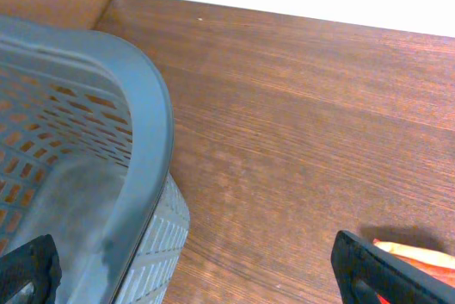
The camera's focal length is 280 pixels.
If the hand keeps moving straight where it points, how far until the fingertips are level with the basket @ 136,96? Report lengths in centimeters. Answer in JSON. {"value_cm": 5.0}
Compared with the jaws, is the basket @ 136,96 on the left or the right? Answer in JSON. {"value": "left"}
